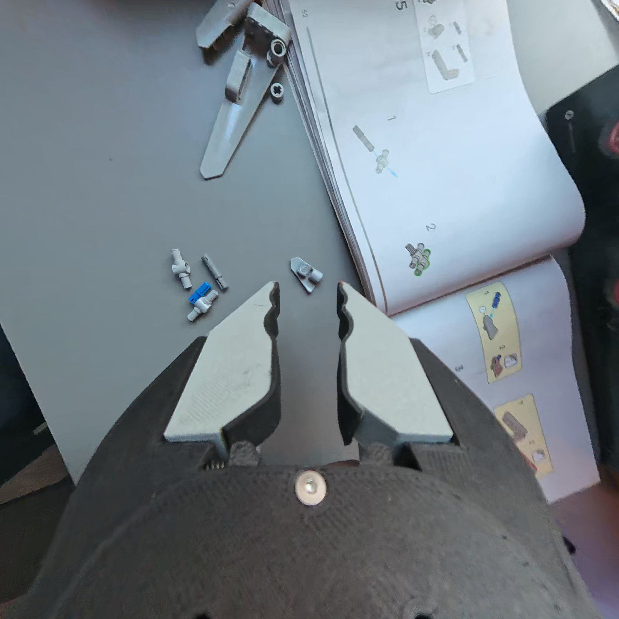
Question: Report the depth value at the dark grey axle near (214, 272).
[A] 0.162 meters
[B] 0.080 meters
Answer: A

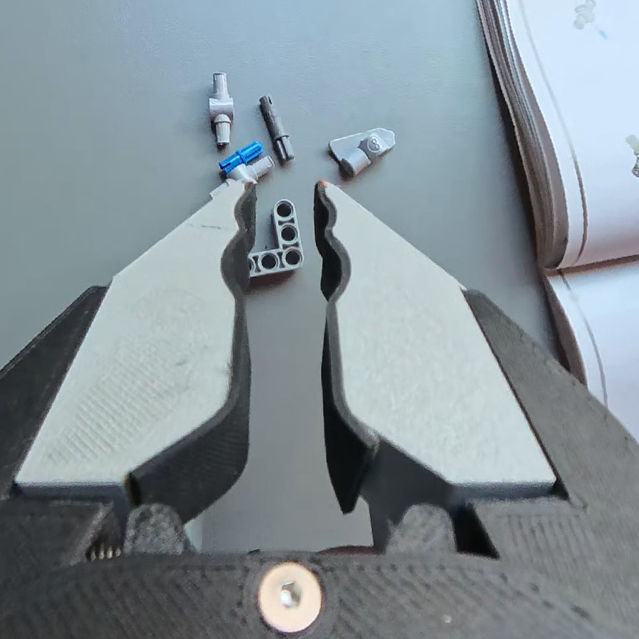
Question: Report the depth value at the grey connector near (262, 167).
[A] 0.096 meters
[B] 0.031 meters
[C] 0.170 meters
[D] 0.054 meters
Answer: C

